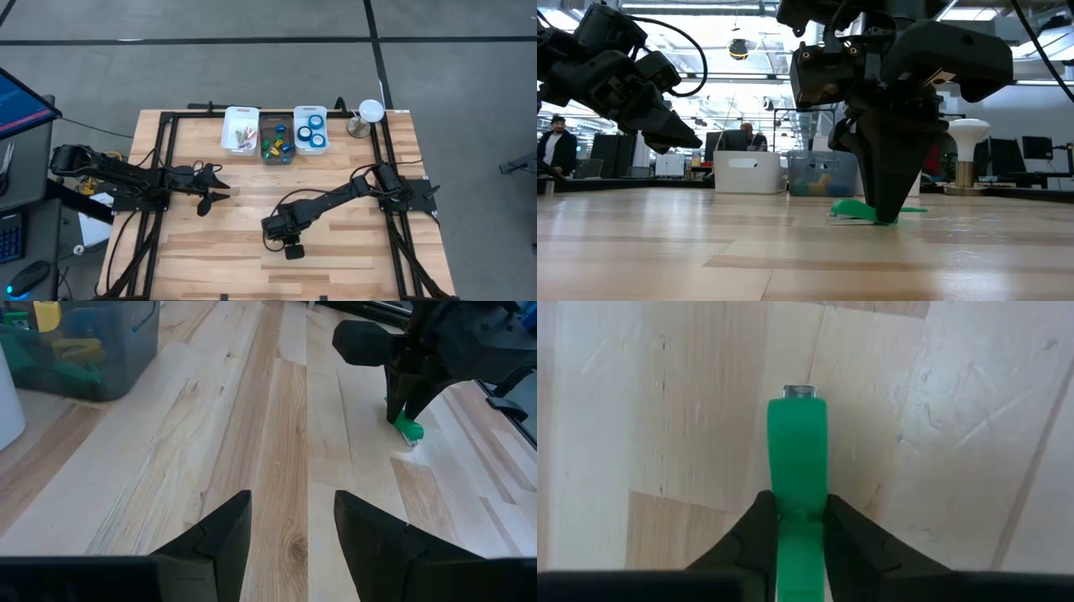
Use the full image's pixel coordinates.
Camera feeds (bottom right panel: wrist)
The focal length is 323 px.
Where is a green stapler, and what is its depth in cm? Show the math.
Position in the image: (797, 460)
Edge pixels: (777, 500), (826, 500)
Apparent span = 826 - 777 = 49 px
Real span: about 1.4 cm
Depth = focal length * real span / apparent span = 323 * 1.4 / 49 = 9.2 cm
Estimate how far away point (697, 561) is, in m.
0.064
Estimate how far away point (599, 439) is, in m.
0.107
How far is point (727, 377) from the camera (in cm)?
9.6
